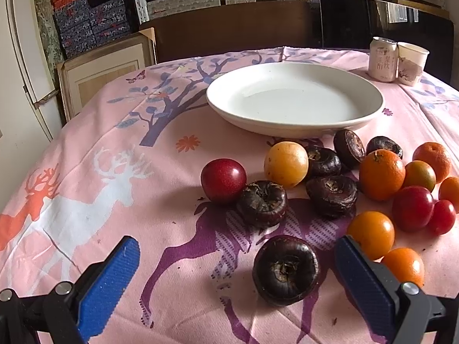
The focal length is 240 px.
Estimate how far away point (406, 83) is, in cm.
38.5
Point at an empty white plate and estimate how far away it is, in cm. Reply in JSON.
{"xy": [295, 97], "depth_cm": 35.2}
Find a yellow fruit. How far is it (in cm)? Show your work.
Position in the image: (286, 164)
Edges: (277, 183), (297, 142)
Size in the image = sqrt((297 - 277)^2 + (183 - 142)^2) = 46 px
Real size ≈ 3.9 cm
Depth = focal length * real size / size in the image = 240 * 3.9 / 46 = 20.3 cm
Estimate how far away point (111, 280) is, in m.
0.079
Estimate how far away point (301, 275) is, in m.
0.129
